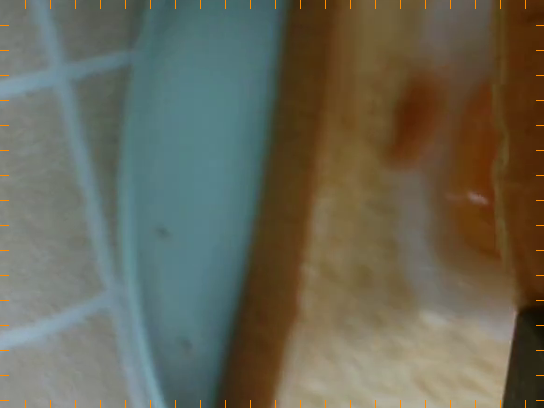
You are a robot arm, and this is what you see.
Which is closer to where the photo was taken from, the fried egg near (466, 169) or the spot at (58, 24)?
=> The spot at (58, 24)
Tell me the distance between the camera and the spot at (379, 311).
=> 16.0 cm
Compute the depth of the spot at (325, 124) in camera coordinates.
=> 14.4 cm
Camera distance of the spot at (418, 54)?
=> 15.3 cm
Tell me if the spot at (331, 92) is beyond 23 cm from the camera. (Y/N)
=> N
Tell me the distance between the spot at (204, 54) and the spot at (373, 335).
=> 6.1 cm
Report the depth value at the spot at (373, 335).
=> 16.0 cm
